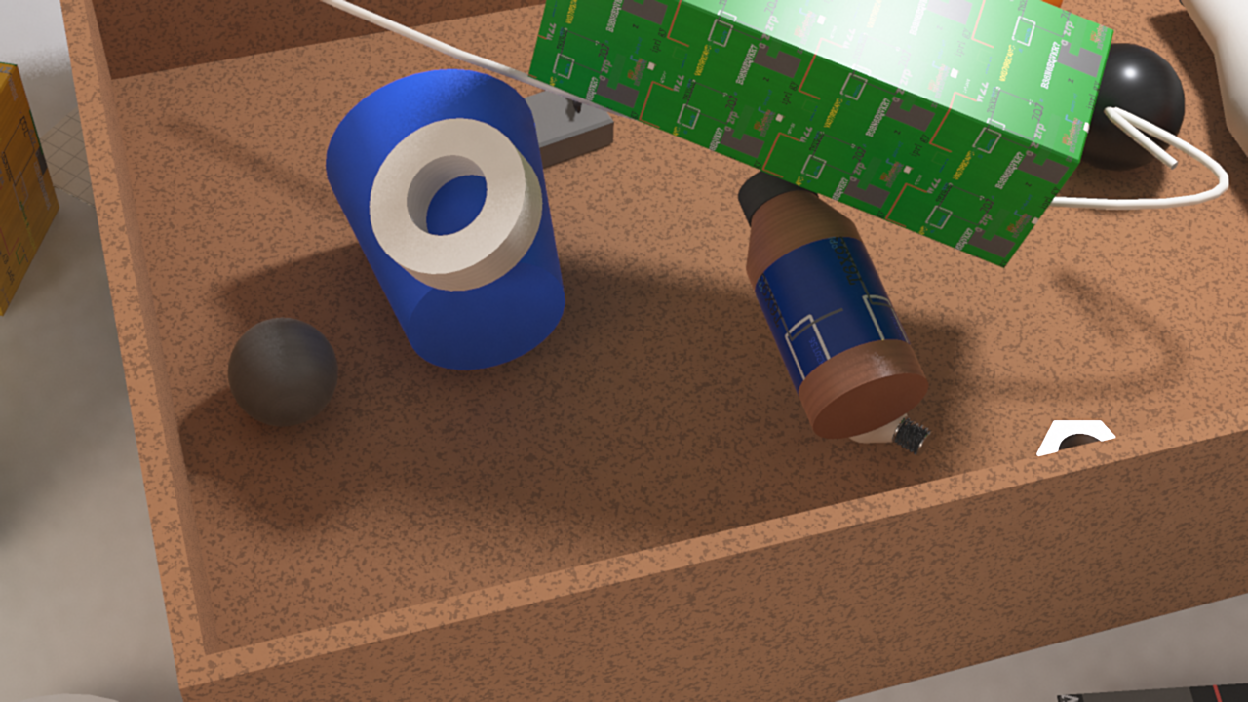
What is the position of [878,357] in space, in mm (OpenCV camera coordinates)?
(94, 2, 691)

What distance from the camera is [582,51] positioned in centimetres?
69.8

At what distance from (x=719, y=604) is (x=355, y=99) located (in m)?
0.364

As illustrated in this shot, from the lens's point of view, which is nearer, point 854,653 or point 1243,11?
point 854,653

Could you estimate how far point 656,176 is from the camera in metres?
0.840

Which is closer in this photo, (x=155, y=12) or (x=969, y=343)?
(x=969, y=343)

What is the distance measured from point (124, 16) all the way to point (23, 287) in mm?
136

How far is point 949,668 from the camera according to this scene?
689mm

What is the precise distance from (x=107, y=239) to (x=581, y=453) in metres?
0.203

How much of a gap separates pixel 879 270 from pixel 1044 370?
83 mm

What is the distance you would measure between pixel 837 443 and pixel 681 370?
0.234 feet

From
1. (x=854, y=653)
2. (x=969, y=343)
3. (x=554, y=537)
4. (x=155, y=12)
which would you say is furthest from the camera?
(x=155, y=12)

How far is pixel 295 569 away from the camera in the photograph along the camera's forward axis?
70.6 cm

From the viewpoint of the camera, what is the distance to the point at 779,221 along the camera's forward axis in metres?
0.723

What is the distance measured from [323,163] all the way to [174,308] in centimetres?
10.1

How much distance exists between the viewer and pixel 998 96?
0.666 meters

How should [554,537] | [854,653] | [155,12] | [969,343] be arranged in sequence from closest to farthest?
[854,653] → [554,537] → [969,343] → [155,12]

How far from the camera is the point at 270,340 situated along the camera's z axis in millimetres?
721

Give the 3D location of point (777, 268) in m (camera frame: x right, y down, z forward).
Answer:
(0.059, -0.031, 0.716)

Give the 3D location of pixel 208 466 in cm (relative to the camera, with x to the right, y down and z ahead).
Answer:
(-16.3, 4.5, 73.5)

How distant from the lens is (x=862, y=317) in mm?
699

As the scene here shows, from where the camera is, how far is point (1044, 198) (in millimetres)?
680

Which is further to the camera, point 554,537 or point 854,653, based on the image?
point 554,537
